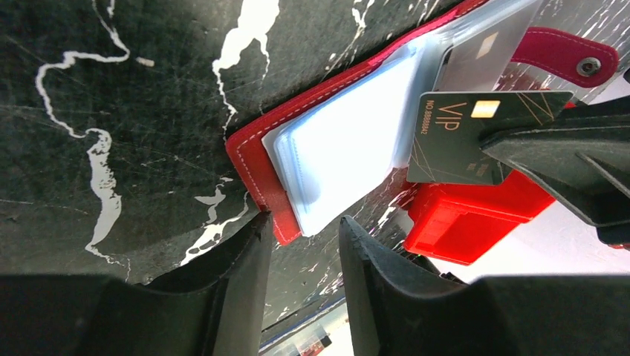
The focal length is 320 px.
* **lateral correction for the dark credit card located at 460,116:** right
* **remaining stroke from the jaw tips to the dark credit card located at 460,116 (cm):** 3
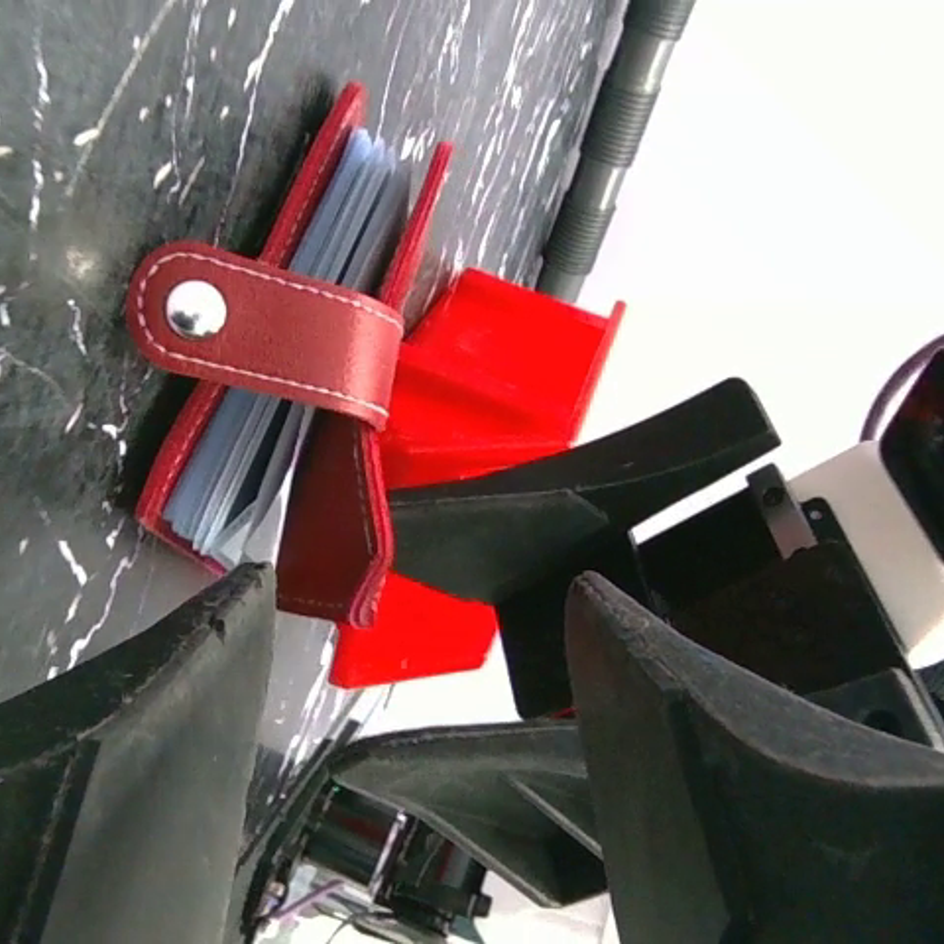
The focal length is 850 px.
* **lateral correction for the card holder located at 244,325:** left
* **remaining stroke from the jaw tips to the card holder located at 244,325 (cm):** 3
